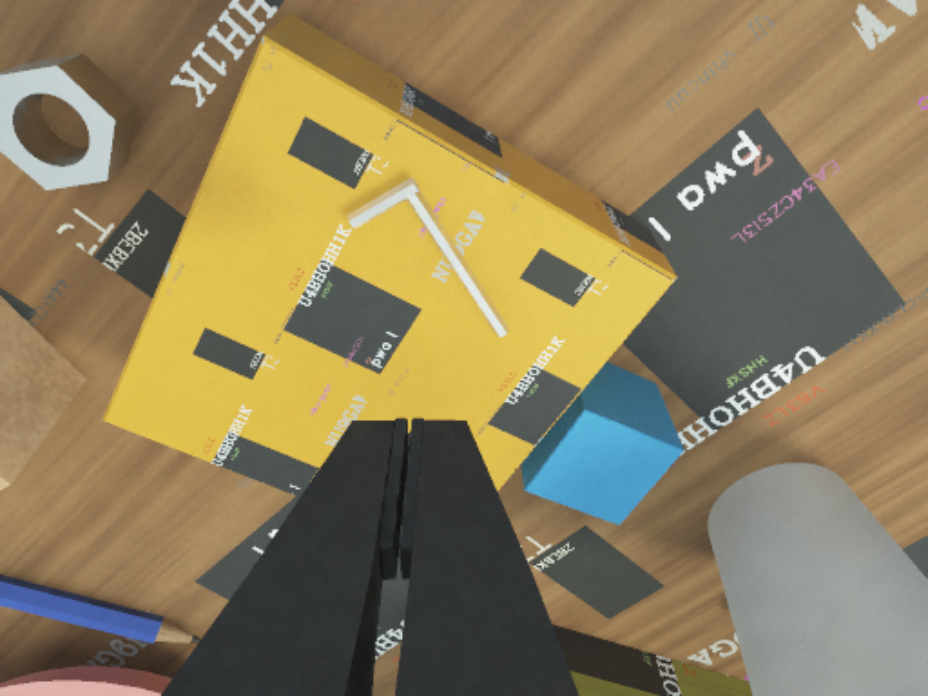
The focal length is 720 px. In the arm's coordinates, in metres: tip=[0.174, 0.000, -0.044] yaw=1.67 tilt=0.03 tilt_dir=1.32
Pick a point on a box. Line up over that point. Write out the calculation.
Box: at (377, 296)
Going straight down, the gripper lands at: (418, 301)
Error right in the picture ≈ -0.010 m
Error up in the picture ≈ 0.002 m
Picture right, in the arm's axes = (cos(yaw), sin(yaw)) = (cos(1.67), sin(1.67)) = (-0.099, 0.995)
Picture up, in the arm's axes = (-sin(yaw), cos(yaw)) = (-0.995, -0.099)
Move = error right * picture right + error up * picture up = -0.010 * (-0.099, 0.995) + 0.002 * (-0.995, -0.099) = (-0.001, -0.010) m
Target = tip + move = (0.174, 0.000) + (-0.001, -0.010) = (0.173, -0.010) m
Length of the move = sqrt((-0.001)^2 + (-0.010)^2) = 0.010 m
Lined up already (within 0.02 m)? 0.010 < 0.02, so yes
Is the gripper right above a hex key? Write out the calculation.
Hex key: at (439, 238)
Going straight down, the gripper lands at: (418, 301)
Error right in the picture ≈ 0.005 m
Error up in the picture ≈ 0.018 m
Picture right, in the arm's axes = (cos(yaw), sin(yaw)) = (cos(1.67), sin(1.67)) = (-0.099, 0.995)
Picture up, in the arm's axes = (-sin(yaw), cos(yaw)) = (-0.995, -0.099)
Move = error right * picture right + error up * picture up = 0.005 * (-0.099, 0.995) + 0.018 * (-0.995, -0.099) = (-0.018, 0.003) m
Target = tip + move = (0.174, 0.000) + (-0.018, 0.003) = (0.156, 0.003) m
Length of the move = sqrt((-0.018)^2 + 0.003^2) = 0.018 m
Lined up (within 0.02 m)? 0.018 < 0.02, so yes
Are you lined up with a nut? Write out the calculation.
Nut: at (38, 138)
Going straight down, the gripper lands at: (418, 301)
Error right in the picture ≈ -0.088 m
Error up in the picture ≈ 0.032 m
Picture right, in the arm's axes = (cos(yaw), sin(yaw)) = (cos(1.67), sin(1.67)) = (-0.099, 0.995)
Picture up, in the arm's axes = (-sin(yaw), cos(yaw)) = (-0.995, -0.099)
Move = error right * picture right + error up * picture up = -0.088 * (-0.099, 0.995) + 0.032 * (-0.995, -0.099) = (-0.023, -0.091) m
Target = tip + move = (0.174, 0.000) + (-0.023, -0.091) = (0.151, -0.091) m
Length of the move = sqrt((-0.023)^2 + (-0.091)^2) = 0.094 m
Lined up (within 0.02 m)? 0.094 >= 0.02, so no
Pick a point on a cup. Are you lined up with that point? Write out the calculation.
Cup: at (818, 588)
Going straight down, the gripper lands at: (418, 301)
Error right in the picture ≈ 0.105 m
Error up in the picture ≈ -0.079 m
Picture right, in the arm's axes = (cos(yaw), sin(yaw)) = (cos(1.67), sin(1.67)) = (-0.099, 0.995)
Picture up, in the arm's axes = (-sin(yaw), cos(yaw)) = (-0.995, -0.099)
Move = error right * picture right + error up * picture up = 0.105 * (-0.099, 0.995) + (-0.079) * (-0.995, -0.099) = (0.068, 0.112) m
Target = tip + move = (0.174, 0.000) + (0.068, 0.112) = (0.242, 0.112) m
Length of the move = sqrt(0.068^2 + 0.112^2) = 0.131 m
Lined up (within 0.02 m)? 0.131 >= 0.02, so no
